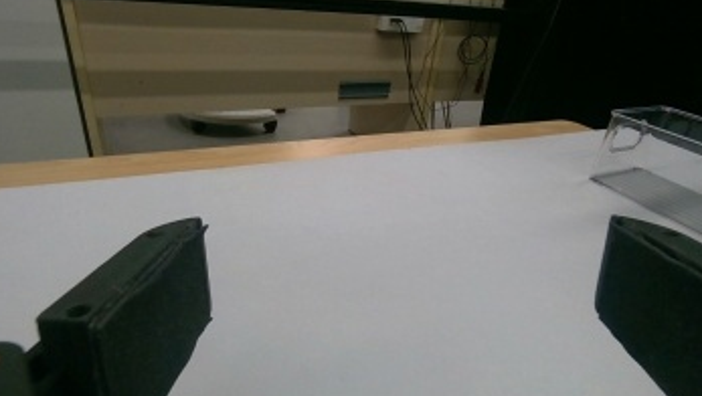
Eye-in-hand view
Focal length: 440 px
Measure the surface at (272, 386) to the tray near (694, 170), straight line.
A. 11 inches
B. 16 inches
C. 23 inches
B
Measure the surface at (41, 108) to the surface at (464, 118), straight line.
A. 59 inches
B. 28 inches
A
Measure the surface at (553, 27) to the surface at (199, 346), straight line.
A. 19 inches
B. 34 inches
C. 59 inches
C
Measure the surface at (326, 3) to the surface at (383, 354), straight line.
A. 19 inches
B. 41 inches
B
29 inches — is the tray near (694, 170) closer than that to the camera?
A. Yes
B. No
A
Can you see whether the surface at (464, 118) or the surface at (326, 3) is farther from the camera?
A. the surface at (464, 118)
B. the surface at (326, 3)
A
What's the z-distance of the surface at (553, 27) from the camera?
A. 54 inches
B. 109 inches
A
